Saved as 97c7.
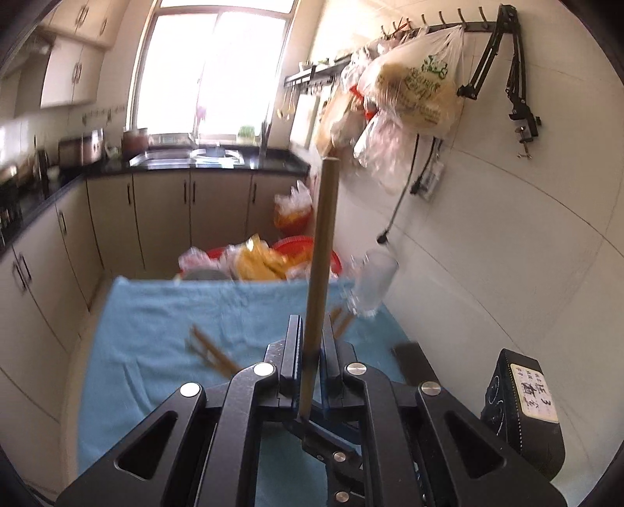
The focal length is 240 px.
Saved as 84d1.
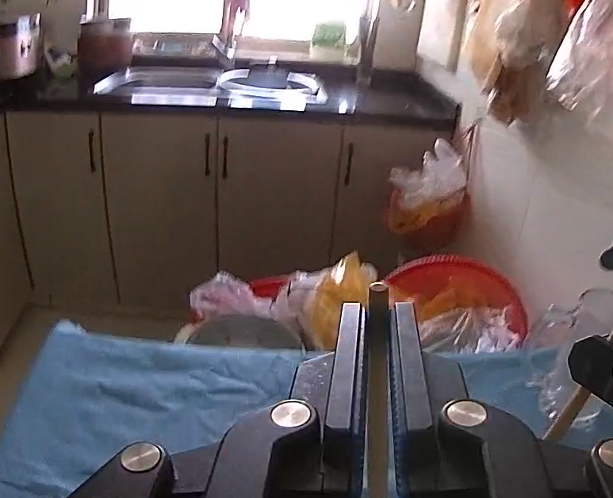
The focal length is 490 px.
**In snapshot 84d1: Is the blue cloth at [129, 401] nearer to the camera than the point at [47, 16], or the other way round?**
blue cloth at [129, 401]

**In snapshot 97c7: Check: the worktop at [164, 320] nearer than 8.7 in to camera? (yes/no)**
no

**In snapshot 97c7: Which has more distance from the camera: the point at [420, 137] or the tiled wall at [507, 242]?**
point at [420, 137]

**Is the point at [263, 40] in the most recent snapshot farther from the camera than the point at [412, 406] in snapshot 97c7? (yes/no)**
yes

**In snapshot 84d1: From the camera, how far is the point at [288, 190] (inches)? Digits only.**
58

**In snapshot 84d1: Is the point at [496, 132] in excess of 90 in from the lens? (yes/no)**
no

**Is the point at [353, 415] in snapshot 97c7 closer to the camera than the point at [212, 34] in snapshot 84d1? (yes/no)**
yes

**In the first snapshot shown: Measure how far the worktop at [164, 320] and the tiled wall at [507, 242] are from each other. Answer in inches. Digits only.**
30

